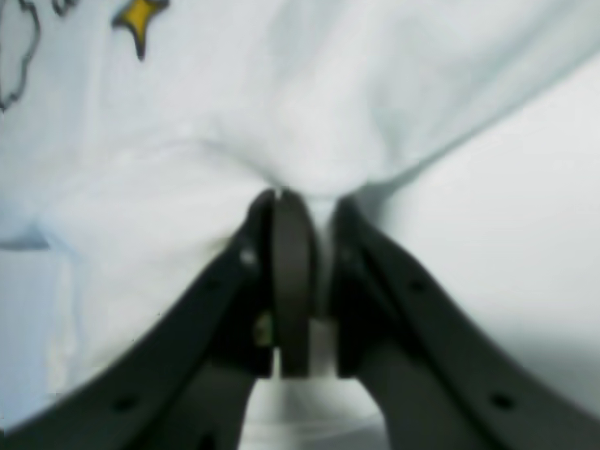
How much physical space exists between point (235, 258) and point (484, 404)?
56 millimetres

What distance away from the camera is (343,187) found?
0.381 feet

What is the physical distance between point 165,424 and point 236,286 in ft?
0.103

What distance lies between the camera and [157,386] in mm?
62

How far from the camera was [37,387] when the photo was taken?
21.8 cm

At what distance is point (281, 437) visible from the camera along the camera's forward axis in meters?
0.140

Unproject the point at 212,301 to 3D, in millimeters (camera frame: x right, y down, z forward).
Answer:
(-16, 14, 81)

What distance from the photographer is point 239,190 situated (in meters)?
0.134

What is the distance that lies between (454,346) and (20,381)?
0.789 ft

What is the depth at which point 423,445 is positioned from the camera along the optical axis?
0.069 meters

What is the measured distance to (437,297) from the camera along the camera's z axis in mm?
78

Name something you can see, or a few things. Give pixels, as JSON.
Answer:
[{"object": "cloth", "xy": [203, 114]}]

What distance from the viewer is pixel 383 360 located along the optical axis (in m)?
0.082

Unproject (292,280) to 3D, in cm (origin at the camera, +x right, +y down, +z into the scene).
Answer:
(-0.2, 1.2, 9.6)

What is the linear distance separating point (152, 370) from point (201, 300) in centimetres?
1.8
